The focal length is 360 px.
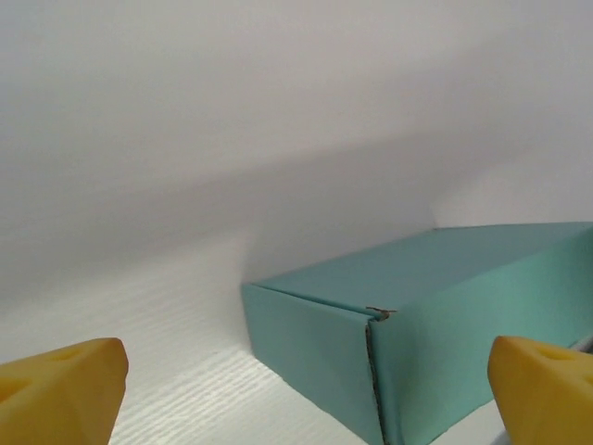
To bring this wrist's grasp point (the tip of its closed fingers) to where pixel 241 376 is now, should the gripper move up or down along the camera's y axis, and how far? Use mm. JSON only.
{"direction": "down", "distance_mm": 46}

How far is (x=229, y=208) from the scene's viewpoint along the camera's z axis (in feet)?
0.62

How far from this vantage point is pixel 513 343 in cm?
8.4

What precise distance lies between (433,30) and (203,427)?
0.30 metres

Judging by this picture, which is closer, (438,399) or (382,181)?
(438,399)

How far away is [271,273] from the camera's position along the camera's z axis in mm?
200

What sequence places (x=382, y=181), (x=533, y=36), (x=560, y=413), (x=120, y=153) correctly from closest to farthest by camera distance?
1. (x=560, y=413)
2. (x=120, y=153)
3. (x=382, y=181)
4. (x=533, y=36)

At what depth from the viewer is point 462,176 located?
0.28 m

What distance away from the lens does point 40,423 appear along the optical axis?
66mm

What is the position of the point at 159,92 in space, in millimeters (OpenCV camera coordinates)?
(-65, -63, 176)

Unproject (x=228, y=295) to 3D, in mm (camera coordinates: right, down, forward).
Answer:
(-34, 37, 188)

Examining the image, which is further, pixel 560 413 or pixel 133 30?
pixel 133 30

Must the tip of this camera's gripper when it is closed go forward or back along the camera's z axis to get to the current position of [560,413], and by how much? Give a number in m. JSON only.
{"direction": "back", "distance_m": 0.024}

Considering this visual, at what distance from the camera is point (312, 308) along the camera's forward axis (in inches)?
5.00

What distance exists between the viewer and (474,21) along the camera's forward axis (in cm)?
29.9

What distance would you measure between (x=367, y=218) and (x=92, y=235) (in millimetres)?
156

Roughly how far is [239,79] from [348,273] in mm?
119

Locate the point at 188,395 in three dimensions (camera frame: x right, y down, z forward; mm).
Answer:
(-51, 84, 175)

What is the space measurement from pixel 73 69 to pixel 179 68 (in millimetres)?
47

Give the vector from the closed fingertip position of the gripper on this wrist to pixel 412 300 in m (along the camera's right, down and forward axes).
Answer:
(0.034, -0.011, 0.016)

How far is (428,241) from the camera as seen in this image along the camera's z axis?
0.699ft

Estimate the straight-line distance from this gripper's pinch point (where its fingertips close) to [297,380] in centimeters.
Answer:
6.1

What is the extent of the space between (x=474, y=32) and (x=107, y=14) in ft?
0.91

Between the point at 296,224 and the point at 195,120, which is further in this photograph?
the point at 296,224

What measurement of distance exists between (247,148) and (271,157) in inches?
0.58

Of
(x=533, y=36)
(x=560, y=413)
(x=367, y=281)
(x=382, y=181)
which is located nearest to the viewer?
(x=560, y=413)

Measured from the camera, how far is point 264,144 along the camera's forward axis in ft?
0.66
